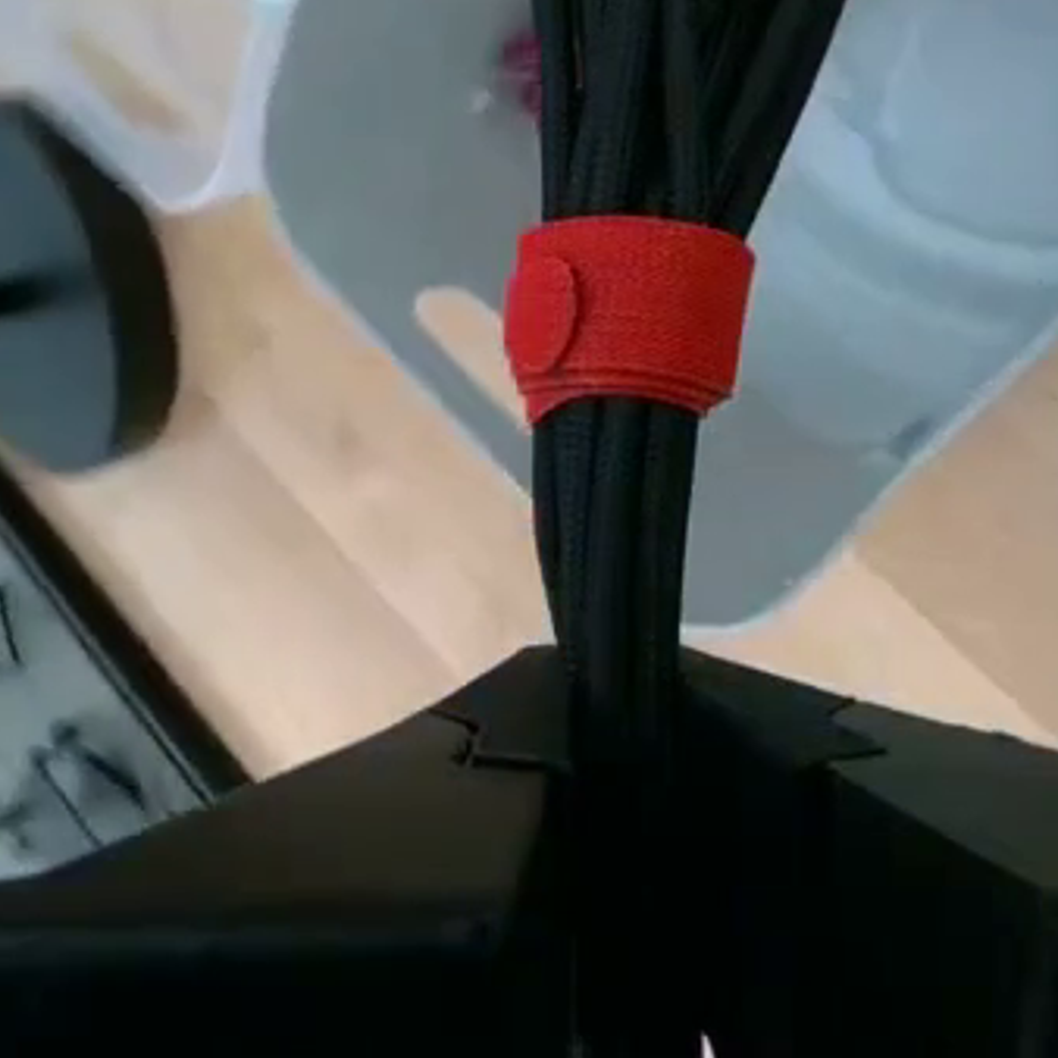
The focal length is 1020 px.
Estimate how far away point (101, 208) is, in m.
0.36
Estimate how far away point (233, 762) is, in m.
0.47
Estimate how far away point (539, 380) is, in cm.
9.2
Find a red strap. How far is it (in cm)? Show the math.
Position in the image: (633, 314)
Opposite edges: (505, 320), (743, 320)
Span in pixels = 743 - 505 = 238 px
Real span: about 2.1 cm
Depth = focal length * real span / span in pixels = 1020 * 2.1 / 238 = 9.0 cm
